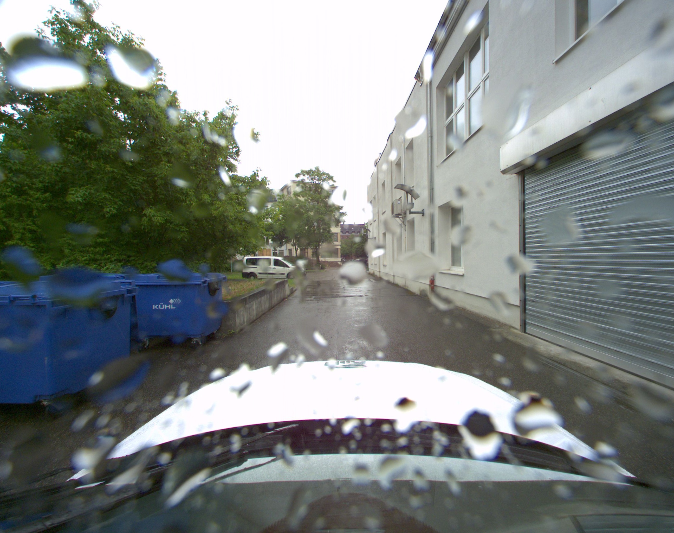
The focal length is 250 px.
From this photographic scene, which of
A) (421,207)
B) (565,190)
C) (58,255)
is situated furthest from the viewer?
(421,207)

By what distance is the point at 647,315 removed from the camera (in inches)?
120

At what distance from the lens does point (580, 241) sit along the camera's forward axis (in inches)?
152

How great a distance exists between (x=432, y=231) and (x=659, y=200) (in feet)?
21.3

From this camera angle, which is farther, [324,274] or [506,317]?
[324,274]

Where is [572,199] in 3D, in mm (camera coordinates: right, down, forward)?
(3623, -1018, 3957)

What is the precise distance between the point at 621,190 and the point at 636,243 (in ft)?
2.33

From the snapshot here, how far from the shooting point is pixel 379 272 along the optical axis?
64.3ft

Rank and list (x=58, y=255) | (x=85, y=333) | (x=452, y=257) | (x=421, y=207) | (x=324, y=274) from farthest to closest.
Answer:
(x=324, y=274)
(x=421, y=207)
(x=452, y=257)
(x=58, y=255)
(x=85, y=333)

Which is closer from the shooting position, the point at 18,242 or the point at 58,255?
the point at 18,242

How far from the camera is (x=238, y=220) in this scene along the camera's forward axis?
30.6ft

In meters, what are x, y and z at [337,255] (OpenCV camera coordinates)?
(-1.11, -2.68, 68.96)

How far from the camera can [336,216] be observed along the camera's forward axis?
1557 inches

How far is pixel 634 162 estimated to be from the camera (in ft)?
10.3

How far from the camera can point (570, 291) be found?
13.3 ft

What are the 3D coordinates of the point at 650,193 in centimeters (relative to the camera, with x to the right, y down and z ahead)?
(365, -83, 298)

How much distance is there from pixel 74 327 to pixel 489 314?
734 cm

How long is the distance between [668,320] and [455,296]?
503 cm

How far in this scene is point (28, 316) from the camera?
7.87ft

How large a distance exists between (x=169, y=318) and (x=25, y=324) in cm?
185

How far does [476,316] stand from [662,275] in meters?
3.73

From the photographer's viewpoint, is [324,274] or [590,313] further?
[324,274]

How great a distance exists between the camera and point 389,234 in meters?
15.4
